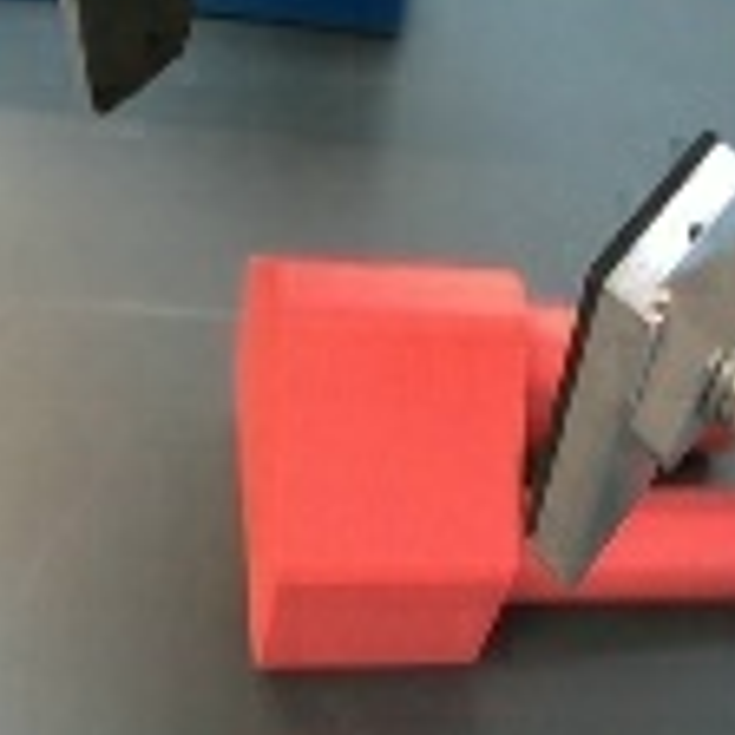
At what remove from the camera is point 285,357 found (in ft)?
0.52

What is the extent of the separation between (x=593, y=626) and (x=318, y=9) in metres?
0.14

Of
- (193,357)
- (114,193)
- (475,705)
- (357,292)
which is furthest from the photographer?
(114,193)

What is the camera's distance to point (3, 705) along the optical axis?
17.5 centimetres

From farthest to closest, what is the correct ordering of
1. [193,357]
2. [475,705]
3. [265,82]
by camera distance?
1. [265,82]
2. [193,357]
3. [475,705]

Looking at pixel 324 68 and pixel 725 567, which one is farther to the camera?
pixel 324 68

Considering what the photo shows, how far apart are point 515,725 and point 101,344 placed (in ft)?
0.34

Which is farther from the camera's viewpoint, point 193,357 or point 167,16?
point 193,357

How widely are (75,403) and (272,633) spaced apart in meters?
0.07

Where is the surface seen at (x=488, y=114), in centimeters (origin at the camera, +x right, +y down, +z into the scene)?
(3.0, -4.8, 26.8)

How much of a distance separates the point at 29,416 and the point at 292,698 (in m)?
0.07

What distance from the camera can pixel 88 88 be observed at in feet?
0.55

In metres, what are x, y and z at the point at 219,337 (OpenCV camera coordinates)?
(-0.032, -0.005, 0.222)

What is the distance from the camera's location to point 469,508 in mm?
168

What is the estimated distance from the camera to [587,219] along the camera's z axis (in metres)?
0.25

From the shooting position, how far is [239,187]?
0.24 m

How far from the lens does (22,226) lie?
0.23 m

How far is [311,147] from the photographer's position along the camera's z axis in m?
0.26

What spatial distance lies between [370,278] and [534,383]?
0.110 ft

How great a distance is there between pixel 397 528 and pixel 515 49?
148mm

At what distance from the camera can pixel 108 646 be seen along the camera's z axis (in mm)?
183

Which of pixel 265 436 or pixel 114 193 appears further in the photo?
pixel 114 193

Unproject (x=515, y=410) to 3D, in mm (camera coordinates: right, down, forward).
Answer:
(24, 5, 168)
